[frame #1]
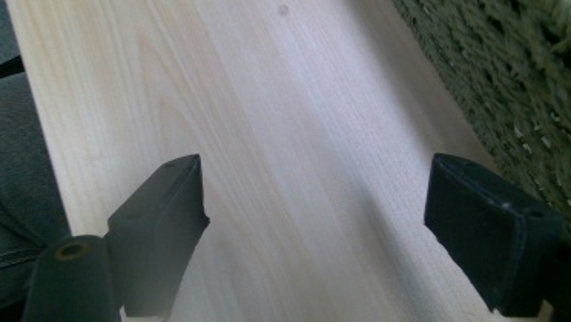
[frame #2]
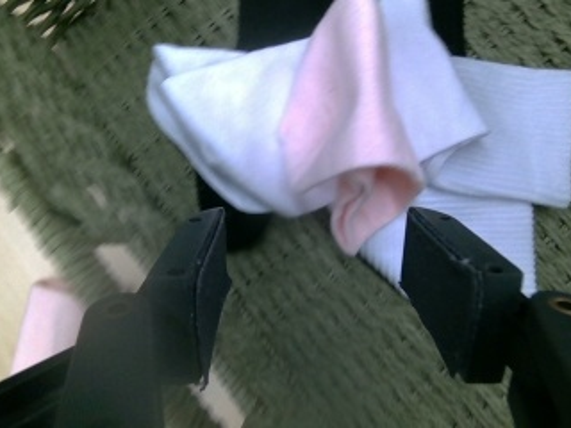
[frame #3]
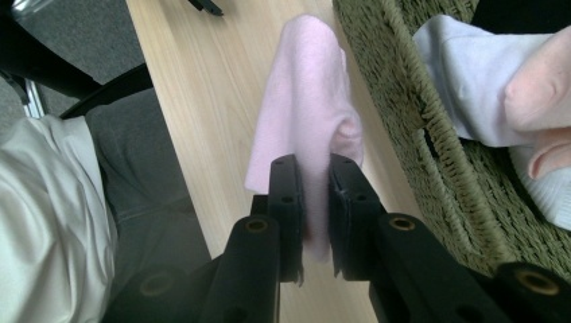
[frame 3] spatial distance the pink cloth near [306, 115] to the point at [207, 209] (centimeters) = 21
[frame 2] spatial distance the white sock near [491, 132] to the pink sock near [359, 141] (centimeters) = 10
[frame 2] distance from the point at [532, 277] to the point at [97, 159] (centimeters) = 22
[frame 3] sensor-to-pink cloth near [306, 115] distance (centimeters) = 11
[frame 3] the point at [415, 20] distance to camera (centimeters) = 26
